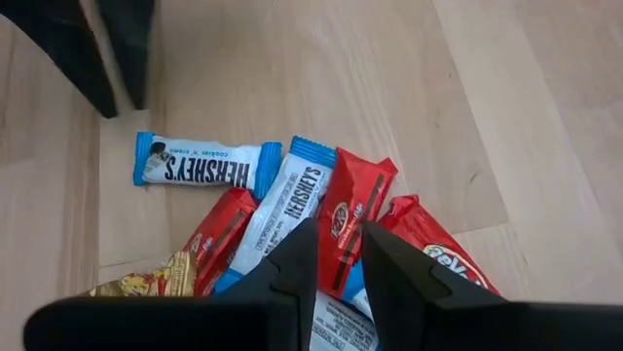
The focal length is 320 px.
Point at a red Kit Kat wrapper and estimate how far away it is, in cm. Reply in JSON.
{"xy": [362, 178], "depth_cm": 16.4}
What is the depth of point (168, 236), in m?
0.184
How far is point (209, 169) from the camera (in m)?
0.177
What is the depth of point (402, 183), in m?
0.178
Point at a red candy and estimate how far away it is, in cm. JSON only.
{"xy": [410, 222], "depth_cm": 16.0}
